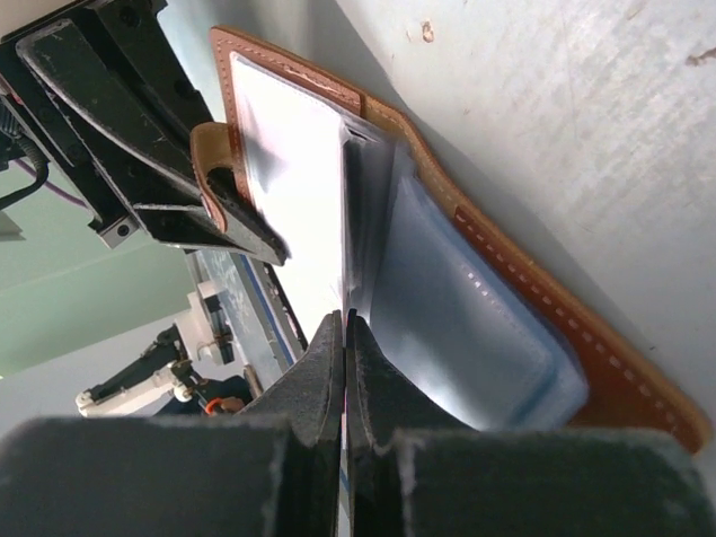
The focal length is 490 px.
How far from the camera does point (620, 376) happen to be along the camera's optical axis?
8.6 centimetres

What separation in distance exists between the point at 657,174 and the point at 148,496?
0.237ft

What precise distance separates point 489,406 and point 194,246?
164 millimetres

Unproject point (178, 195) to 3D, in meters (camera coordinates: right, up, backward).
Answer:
(-0.078, 0.032, -0.211)

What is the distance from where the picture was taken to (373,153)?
0.121 m

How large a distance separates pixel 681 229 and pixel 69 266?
1.884 metres

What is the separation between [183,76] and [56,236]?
1.607 metres

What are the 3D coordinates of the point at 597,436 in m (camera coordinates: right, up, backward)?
(0.016, -0.011, -0.033)

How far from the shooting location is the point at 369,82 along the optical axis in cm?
13.0

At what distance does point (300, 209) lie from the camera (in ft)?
0.548

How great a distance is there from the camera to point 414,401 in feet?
0.273

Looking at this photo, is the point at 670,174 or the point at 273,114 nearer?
the point at 670,174

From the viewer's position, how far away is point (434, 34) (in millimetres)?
99

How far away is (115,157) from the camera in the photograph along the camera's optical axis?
208 millimetres

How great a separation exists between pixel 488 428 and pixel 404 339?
0.116 feet

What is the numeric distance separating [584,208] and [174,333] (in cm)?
114.9

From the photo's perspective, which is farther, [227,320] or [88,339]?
[88,339]

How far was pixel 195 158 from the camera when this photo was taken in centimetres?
17.4

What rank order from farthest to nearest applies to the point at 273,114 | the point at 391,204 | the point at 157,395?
the point at 157,395, the point at 273,114, the point at 391,204

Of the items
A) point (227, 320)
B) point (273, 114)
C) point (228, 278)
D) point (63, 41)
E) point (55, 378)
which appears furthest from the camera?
point (55, 378)

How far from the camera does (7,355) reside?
1831 mm

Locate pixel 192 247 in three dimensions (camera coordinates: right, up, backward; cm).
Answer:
(-8.0, 1.0, -23.2)
